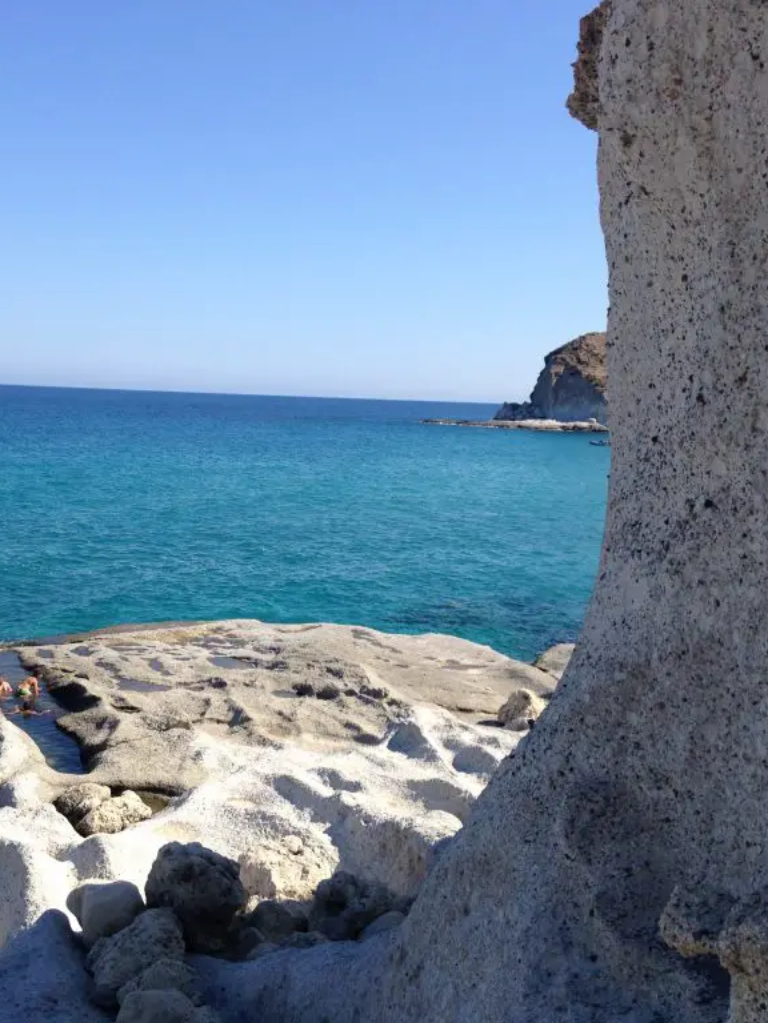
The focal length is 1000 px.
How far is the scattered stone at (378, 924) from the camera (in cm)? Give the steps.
Edge pixels: (357, 937), (403, 914)
Real size ≈ 23.8 cm
Size in pixels = √((403 − 357)² + (937 − 914)²) = 51 px
Depth = focal length × real size ÷ size in pixels = 1000 × 23.8 ÷ 51 = 466.7 cm
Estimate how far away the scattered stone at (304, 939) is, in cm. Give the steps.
Edge pixels: (284, 942), (329, 941)
Real size ≈ 21.6 cm
Size in pixels = √((329 − 284)² + (942 − 941)²) = 45 px
Depth = focal length × real size ÷ size in pixels = 1000 × 21.6 ÷ 45 = 480.0 cm
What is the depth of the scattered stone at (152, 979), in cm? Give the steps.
Edge pixels: (117, 992), (196, 986)
Real size ≈ 33.6 cm
Size in pixels = √((196 − 117)² + (992 − 986)²) = 79 px
Depth = focal length × real size ÷ size in pixels = 1000 × 33.6 ÷ 79 = 425.3 cm
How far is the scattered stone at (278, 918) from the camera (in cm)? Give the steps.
Edge pixels: (248, 920), (308, 921)
Real size ≈ 31.5 cm
Size in pixels = √((308 − 248)² + (921 − 920)²) = 60 px
Depth = focal length × real size ÷ size in pixels = 1000 × 31.5 ÷ 60 = 525.0 cm
